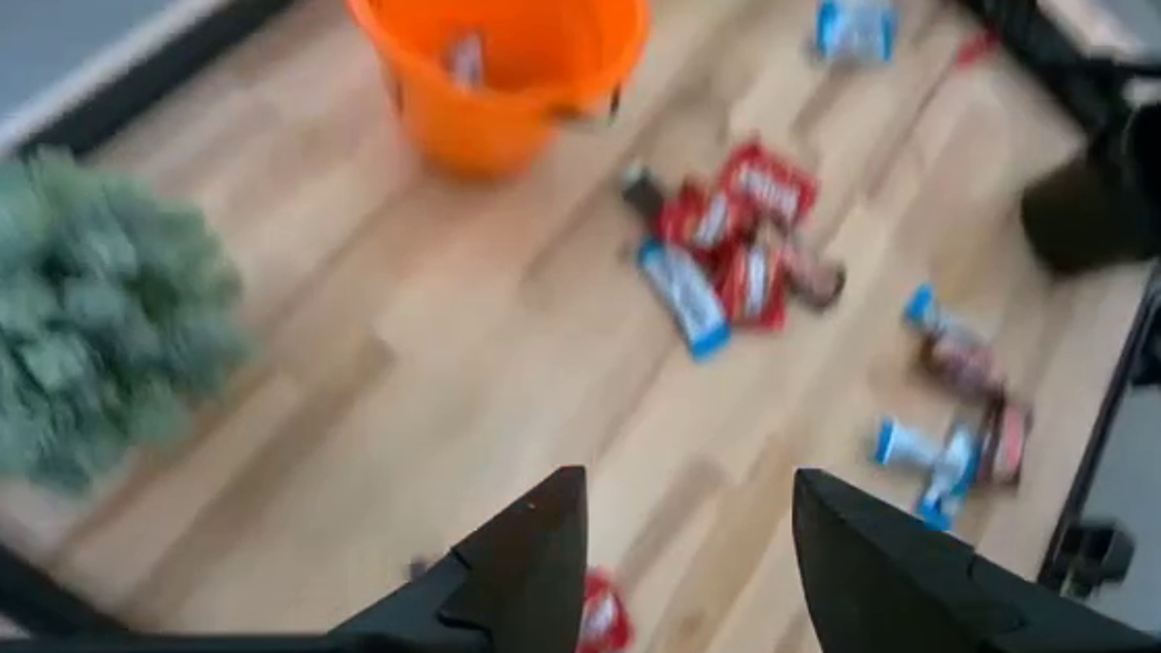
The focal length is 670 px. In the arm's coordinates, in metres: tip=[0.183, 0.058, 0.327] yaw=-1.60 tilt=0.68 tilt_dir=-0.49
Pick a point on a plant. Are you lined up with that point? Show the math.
Plant: at (102, 338)
Where the gripper would land if lowered vertically: (470, 536)
Offset right in the picture ~ -0.164 m
Offset up in the picture ~ 0.074 m
Picture right, in the arm's axes = (cos(yaw), sin(yaw)) = (cos(-1.60), sin(-1.60)) = (-0.029, -1.000)
Picture up, in the arm's axes = (-sin(yaw), cos(yaw)) = (1.000, -0.029)
Move = offset right * picture right + offset up * picture up = -0.164 * (-0.029, -1.000) + 0.074 * (1.000, -0.029) = (0.079, 0.162) m
New position = tip + move = (0.183, 0.058) + (0.079, 0.162) = (0.262, 0.220) m
Distance to move = sqrt(0.079**2 + 0.162**2) = 0.180 m
Lined up (within 0.02 m)? 0.180 >= 0.02, so no
